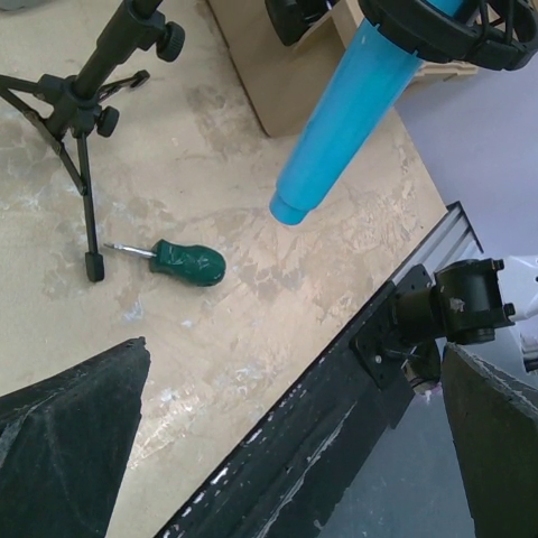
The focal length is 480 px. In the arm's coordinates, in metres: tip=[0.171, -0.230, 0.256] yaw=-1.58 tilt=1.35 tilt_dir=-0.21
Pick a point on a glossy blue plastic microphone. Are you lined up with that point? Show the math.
Glossy blue plastic microphone: at (378, 66)
Spot straight below the gripper: (51, 426)
Offset right in the picture ≈ 0.033 m
Offset up in the picture ≈ 0.136 m
Picture right, in the arm's axes = (cos(yaw), sin(yaw)) = (cos(-1.58), sin(-1.58)) = (-0.009, -1.000)
Picture up, in the arm's axes = (-sin(yaw), cos(yaw)) = (1.000, -0.009)
Move = offset right × picture right + offset up × picture up = 0.033 × (-0.009, -1.000) + 0.136 × (1.000, -0.009) = (0.136, -0.034) m
Target = tip + move = (0.171, -0.230) + (0.136, -0.034) = (0.307, -0.264) m
Length of the move = √(0.136² + (-0.034)²) = 0.140 m
Lined up (within 0.02 m)? 0.140 ≥ 0.02, so no
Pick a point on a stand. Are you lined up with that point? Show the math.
Stand: at (137, 28)
Spot straight below the gripper: (51, 426)
Offset right in the picture ≈ -0.045 m (measured in the arm's xy plane; from this camera angle, the point appears right of the landing spot)
Offset up in the picture ≈ 0.188 m
Picture right, in the arm's axes = (cos(yaw), sin(yaw)) = (cos(-1.58), sin(-1.58)) = (-0.009, -1.000)
Picture up, in the arm's axes = (-sin(yaw), cos(yaw)) = (1.000, -0.009)
Move = offset right × picture right + offset up × picture up = -0.045 × (-0.009, -1.000) + 0.188 × (1.000, -0.009) = (0.188, 0.043) m
Target = tip + move = (0.171, -0.230) + (0.188, 0.043) = (0.359, -0.187) m
Length of the move = √(0.188² + 0.043²) = 0.193 m
Lined up (within 0.02 m)? 0.193 ≥ 0.02, so no
